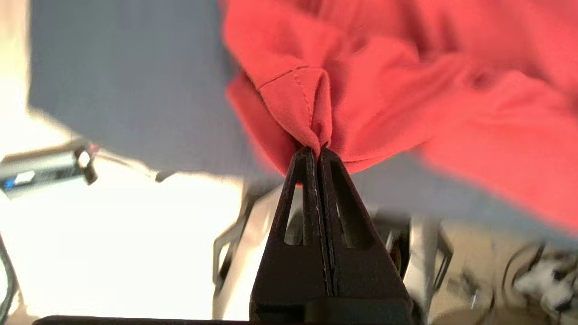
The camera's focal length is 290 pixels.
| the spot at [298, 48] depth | 17.0 centimeters |
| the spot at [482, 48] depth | 19.0 centimeters |
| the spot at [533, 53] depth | 19.4 centimeters |
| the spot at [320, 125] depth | 14.7 centimeters |
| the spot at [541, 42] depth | 19.4 centimeters |
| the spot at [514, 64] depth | 19.4 centimeters |
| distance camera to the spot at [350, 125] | 16.9 centimeters |
